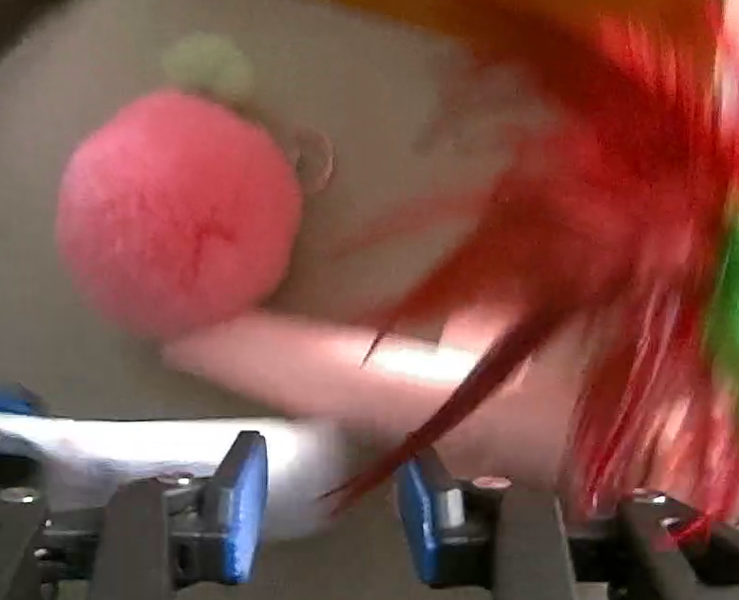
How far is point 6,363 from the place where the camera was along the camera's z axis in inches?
9.82

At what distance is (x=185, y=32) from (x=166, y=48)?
11 millimetres

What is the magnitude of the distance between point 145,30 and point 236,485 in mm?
263

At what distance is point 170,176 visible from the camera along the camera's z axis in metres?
0.181

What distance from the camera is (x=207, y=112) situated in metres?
0.194

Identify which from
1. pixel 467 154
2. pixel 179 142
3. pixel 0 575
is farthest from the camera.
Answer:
pixel 467 154

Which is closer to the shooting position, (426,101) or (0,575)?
(0,575)

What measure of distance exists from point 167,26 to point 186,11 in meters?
0.011

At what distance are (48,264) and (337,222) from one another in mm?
119

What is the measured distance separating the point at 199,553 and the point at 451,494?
3.6cm

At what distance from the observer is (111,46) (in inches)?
11.84

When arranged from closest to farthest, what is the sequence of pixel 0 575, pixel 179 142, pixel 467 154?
1. pixel 0 575
2. pixel 179 142
3. pixel 467 154

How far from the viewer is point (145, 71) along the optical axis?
0.289 meters

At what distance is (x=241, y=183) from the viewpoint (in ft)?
0.625

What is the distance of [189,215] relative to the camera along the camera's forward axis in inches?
7.17

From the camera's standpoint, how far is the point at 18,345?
251 mm

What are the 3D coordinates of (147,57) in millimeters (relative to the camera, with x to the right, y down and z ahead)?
(-98, -107, 292)

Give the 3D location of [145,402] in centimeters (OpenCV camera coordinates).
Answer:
(-7.6, 3.5, 23.2)

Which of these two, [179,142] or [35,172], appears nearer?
[179,142]

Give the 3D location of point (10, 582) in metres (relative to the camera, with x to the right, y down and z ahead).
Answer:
(-0.037, 0.030, 0.064)

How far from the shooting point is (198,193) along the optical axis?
183 millimetres

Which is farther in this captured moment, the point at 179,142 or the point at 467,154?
the point at 467,154
